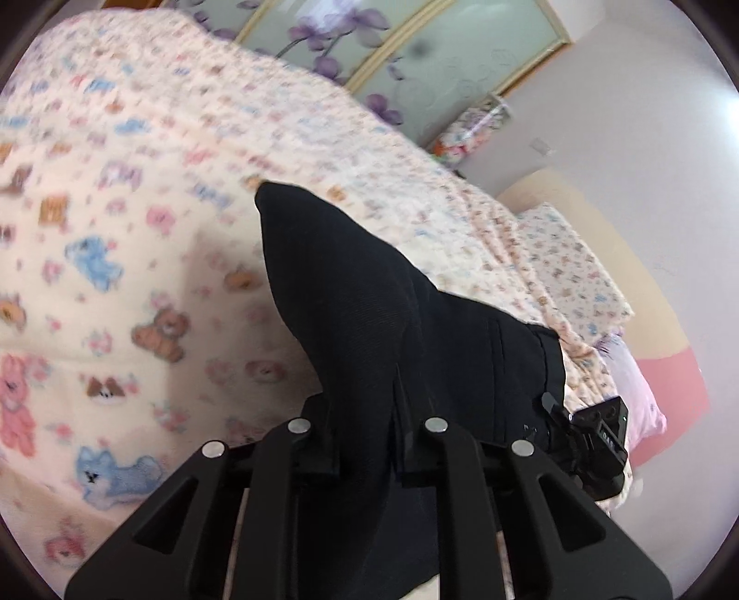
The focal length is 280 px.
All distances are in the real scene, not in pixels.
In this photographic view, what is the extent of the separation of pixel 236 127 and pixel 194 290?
27.9cm

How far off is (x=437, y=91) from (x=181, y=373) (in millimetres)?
2226

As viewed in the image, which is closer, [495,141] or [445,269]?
[445,269]

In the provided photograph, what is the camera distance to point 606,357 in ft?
2.29

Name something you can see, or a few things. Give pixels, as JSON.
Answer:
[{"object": "pink pillow", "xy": [633, 393]}, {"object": "cream blanket", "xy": [120, 240]}, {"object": "black pants", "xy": [369, 304]}]

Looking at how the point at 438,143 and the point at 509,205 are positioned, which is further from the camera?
the point at 438,143

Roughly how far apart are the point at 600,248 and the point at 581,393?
0.73 metres

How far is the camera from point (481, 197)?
1.08 m

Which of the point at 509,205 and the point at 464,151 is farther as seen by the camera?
the point at 464,151

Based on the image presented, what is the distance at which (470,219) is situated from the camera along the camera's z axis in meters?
0.94

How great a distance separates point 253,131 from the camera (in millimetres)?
336

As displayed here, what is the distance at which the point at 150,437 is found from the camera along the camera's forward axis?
9.5 cm

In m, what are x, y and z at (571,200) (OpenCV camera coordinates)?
(1.011, -0.509, 1.087)

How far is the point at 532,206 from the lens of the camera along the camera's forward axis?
1.20m

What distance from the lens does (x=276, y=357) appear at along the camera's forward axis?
6.86 inches

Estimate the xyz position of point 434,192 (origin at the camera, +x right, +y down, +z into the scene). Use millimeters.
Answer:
(196, -326, 782)

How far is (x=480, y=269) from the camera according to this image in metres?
0.63

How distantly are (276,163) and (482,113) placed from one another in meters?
1.91
